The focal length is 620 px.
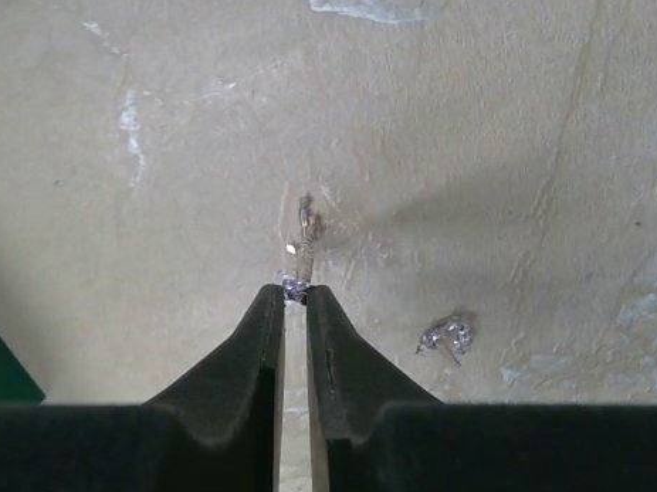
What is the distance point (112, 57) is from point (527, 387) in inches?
5.93

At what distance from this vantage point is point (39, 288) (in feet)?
0.71

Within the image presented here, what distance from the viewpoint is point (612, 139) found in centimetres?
14.5

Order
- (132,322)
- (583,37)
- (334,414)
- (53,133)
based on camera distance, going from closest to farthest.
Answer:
(334,414) → (583,37) → (53,133) → (132,322)

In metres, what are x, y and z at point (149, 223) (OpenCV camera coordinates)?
(-0.056, -0.007, 0.191)

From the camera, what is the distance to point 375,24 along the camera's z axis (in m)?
0.15

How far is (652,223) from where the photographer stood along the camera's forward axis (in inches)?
5.90

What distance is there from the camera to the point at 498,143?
0.501 ft

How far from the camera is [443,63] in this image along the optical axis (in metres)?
0.15

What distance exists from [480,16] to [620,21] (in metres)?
0.03

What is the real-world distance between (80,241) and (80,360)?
50 mm

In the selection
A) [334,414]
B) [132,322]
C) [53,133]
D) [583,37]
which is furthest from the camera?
[132,322]

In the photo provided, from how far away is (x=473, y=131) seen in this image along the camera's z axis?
0.15 metres

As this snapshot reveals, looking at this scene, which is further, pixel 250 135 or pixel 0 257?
pixel 0 257

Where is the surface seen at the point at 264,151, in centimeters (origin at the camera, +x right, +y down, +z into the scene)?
(-1.8, -2.7, 17.1)

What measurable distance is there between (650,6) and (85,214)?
0.17 m

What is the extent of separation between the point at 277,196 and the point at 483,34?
0.227 feet

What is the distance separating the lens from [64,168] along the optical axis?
192mm

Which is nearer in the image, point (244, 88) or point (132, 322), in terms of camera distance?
point (244, 88)

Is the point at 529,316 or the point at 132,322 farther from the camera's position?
the point at 132,322

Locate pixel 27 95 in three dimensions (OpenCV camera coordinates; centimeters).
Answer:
(-9.3, -4.7, 18.5)

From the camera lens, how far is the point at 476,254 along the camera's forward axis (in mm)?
166
